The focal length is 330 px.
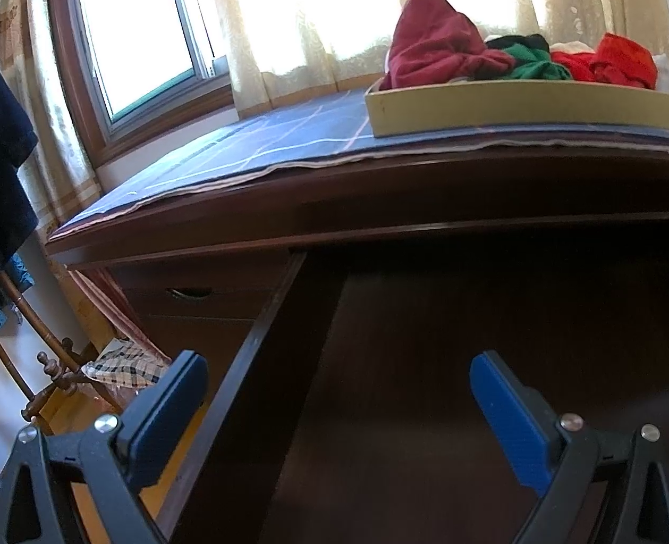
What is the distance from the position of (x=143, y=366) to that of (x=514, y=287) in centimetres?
104.1

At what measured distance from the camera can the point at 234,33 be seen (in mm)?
610

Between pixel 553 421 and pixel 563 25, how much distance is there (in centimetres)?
81.1

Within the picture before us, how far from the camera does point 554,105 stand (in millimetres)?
166

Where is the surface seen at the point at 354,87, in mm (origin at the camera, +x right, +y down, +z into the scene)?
(47, -432, 677)

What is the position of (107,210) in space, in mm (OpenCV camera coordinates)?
(-245, -64, 285)

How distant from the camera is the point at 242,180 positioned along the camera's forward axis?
21.3 cm

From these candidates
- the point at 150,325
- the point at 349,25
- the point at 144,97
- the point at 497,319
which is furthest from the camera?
the point at 144,97

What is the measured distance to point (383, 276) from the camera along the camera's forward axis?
319mm

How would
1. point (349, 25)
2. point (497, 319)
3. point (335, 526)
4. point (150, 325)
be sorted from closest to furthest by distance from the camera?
point (335, 526)
point (497, 319)
point (150, 325)
point (349, 25)

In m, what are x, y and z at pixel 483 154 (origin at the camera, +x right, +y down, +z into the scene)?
(0.084, -0.065, 0.160)

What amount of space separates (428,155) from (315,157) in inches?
2.73

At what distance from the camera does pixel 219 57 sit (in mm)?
792

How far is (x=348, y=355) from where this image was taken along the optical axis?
0.252m

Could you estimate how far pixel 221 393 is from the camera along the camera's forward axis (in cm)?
16.0

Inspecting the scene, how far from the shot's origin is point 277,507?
0.160 m

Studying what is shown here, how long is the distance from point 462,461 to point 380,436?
0.055 metres

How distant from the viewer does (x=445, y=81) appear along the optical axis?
7.31 inches

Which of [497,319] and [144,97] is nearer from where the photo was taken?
[497,319]

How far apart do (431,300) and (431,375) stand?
0.079 m

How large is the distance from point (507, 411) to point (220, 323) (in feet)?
1.176

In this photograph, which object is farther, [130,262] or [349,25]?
[349,25]
